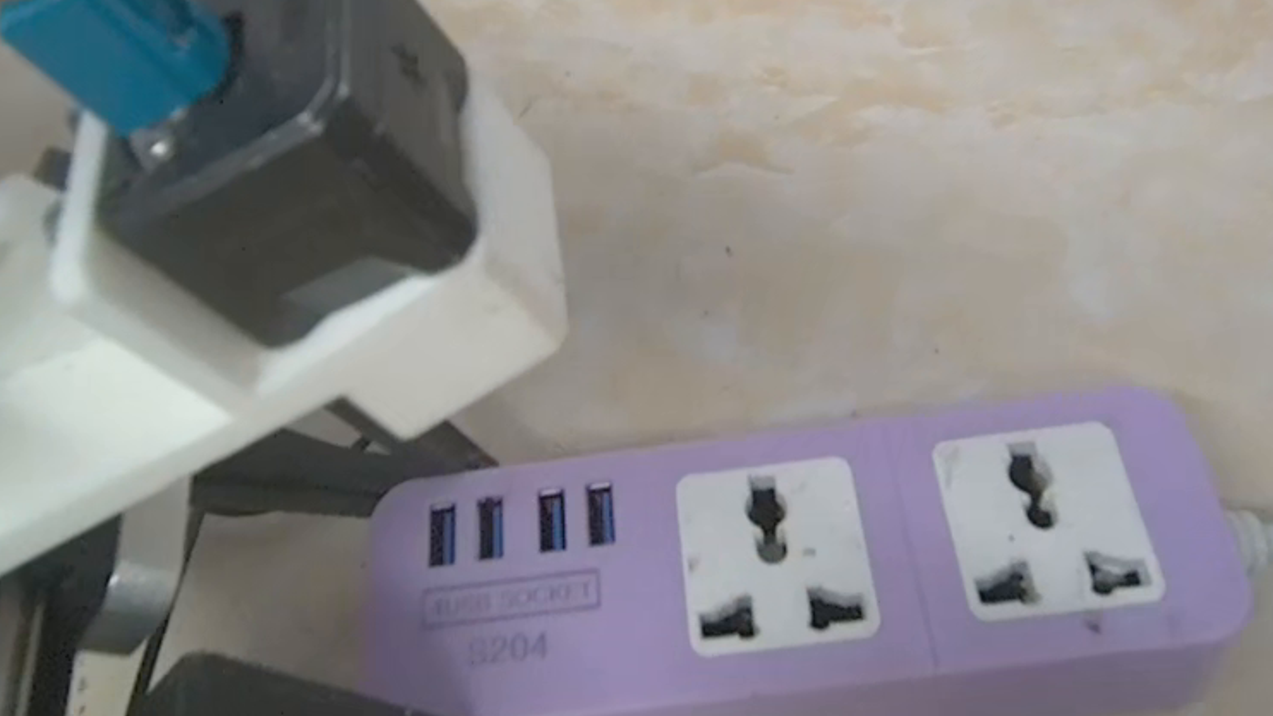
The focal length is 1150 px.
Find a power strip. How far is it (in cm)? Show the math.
Position in the image: (963, 569)
Edges: (364, 640), (1236, 537)
Span in the image = √((1236 - 364)² + (640 - 537)²) = 878 px
Physical span ≈ 14.9 cm
Depth = focal length × physical span / span in the image = 1150 × 14.9 / 878 = 19.5 cm
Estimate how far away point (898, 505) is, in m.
0.201
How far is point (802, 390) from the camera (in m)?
0.254
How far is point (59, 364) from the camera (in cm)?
13.8
